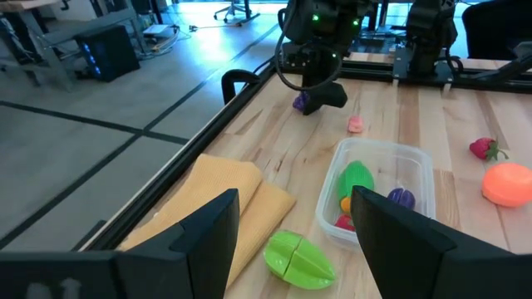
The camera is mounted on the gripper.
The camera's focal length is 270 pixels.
If the red strawberry at <483, 148> were picked up and set down at the green toy vegetable at <296, 260>, which way would it have moved across the image: left or right?
left
In screen terms, is the red strawberry at <483, 148> up or down from the green toy vegetable at <296, 260>?
up
Is the green toy vegetable at <296, 260> at a larger or smaller distance from the camera than the red strawberry at <483, 148>? Say farther or closer.
closer
